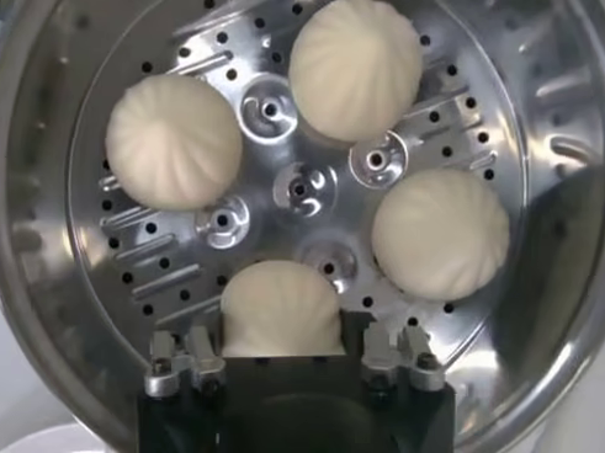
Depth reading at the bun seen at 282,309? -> approx. 9 inches
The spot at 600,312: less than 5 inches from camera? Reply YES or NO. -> NO
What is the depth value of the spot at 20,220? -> approx. 7 inches
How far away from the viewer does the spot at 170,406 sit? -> approx. 5 inches
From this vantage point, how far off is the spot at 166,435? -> approx. 5 inches
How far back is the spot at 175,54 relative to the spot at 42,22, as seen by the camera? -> approx. 3 inches
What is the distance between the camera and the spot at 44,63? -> approx. 7 inches
